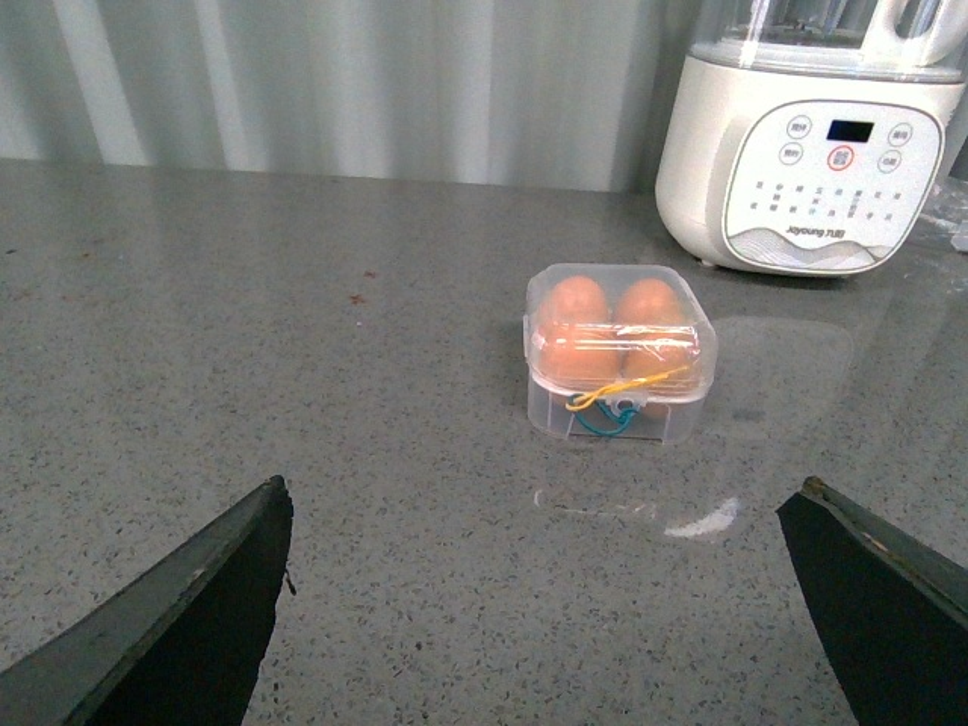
Could you work out how the egg at (580, 356) must move to reach the box at (620, 336), in terms of the camera's left/right, up/down and forward/back? I need it in mm. No need to be exact. Count right and up and forward as positive.
Answer:
[20, 10, -2]
With the gripper camera view in mind, would the egg be narrower than 30 mm? Write 1 for yes and 0 for no.
Answer:
0
